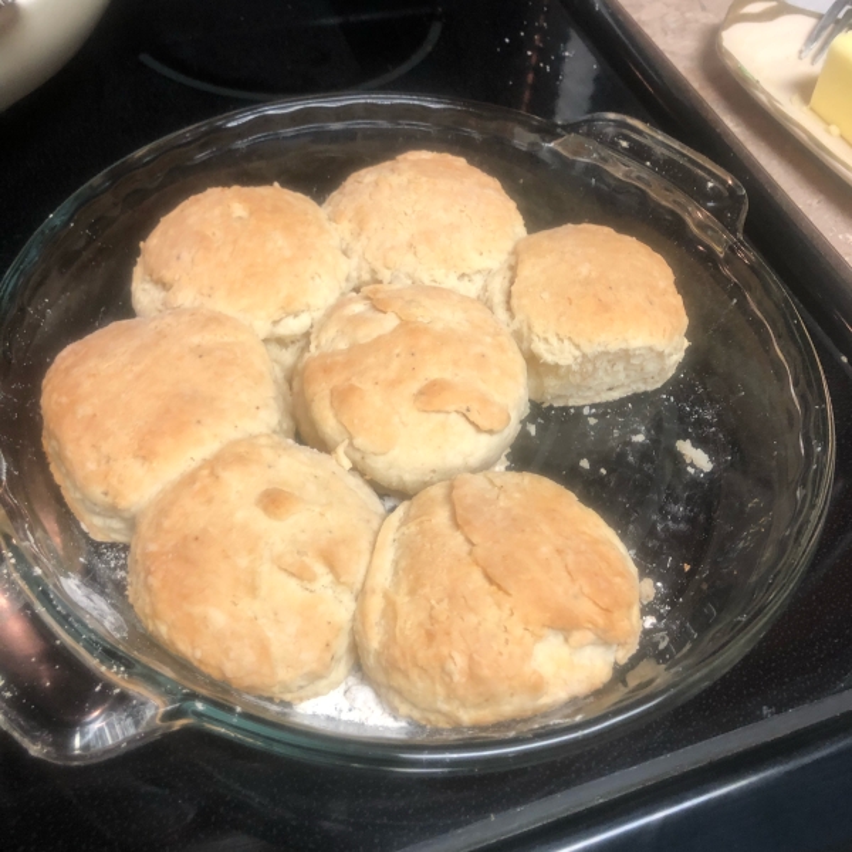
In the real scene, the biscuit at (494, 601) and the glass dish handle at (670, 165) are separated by 21 cm, point to point.
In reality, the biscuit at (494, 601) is 8 cm wide.
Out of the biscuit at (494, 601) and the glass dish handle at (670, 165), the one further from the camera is the glass dish handle.
